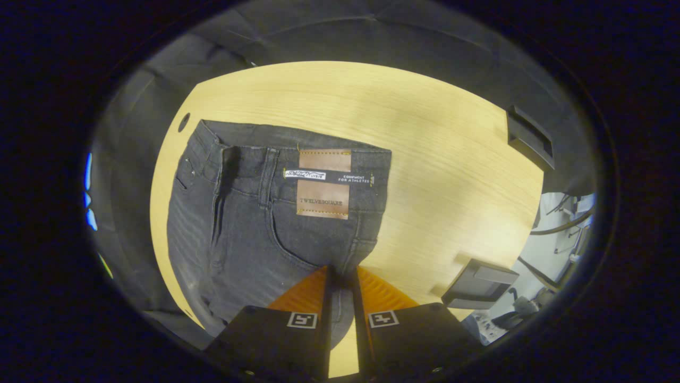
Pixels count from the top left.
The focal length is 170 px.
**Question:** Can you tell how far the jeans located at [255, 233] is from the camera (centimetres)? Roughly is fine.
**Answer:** 15

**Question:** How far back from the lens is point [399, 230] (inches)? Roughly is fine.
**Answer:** 5

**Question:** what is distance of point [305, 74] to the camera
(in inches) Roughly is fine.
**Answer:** 6

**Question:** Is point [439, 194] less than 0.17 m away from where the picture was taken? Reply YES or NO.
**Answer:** YES

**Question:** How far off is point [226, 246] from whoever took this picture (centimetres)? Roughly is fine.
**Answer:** 16

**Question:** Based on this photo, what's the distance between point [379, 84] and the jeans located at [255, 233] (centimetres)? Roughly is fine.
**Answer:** 21

